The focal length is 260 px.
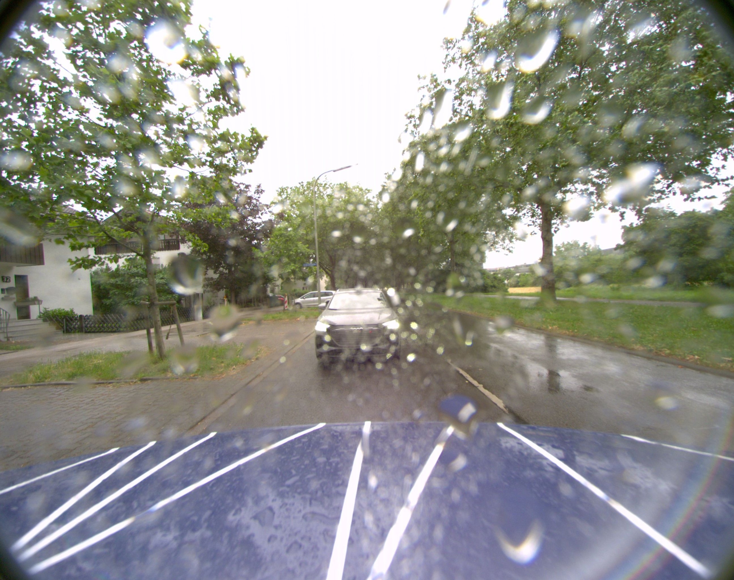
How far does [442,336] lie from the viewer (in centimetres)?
889

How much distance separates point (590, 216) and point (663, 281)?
15.9m

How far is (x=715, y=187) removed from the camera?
9907 millimetres

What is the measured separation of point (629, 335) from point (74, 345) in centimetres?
1827

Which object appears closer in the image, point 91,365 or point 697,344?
point 697,344

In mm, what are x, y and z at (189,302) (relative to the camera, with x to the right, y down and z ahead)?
(-16052, 865, 23115)

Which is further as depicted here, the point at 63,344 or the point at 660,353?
the point at 63,344

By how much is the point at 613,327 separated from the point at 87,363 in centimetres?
1452

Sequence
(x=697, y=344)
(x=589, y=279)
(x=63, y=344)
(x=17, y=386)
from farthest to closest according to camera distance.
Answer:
(x=589, y=279), (x=63, y=344), (x=697, y=344), (x=17, y=386)

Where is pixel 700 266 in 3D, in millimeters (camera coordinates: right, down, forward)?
(26418, -2126, 20494)

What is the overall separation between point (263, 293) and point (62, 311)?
16.4 metres

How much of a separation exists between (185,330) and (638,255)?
3756cm

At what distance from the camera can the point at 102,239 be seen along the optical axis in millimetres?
6190

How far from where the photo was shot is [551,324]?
29.6 ft

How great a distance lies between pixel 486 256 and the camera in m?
40.4

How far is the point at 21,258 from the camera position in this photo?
1116 centimetres

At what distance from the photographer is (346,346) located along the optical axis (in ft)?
16.1

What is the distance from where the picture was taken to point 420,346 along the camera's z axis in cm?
757

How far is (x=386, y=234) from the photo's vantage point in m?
37.5

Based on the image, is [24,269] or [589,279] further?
[589,279]

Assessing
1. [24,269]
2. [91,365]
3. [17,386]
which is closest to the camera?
[17,386]

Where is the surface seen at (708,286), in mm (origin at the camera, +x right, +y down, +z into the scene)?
(27225, -491, 20616)

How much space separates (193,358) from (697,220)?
3288cm
